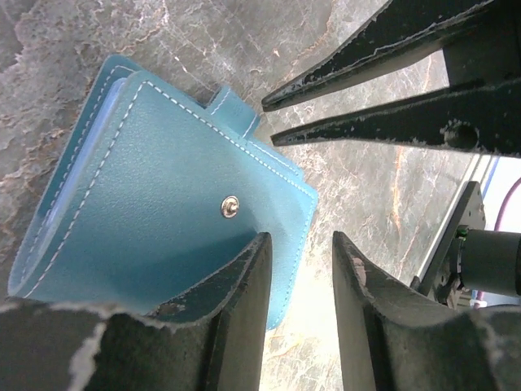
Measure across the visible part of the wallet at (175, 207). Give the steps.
Real size ≈ 10.1 cm
Edges: (54, 172), (303, 244)
Size in the image = sqrt((303 - 54)^2 + (244 - 172)^2) = 259 px
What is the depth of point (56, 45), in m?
0.109
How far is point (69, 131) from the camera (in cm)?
11.2
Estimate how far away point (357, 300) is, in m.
0.078
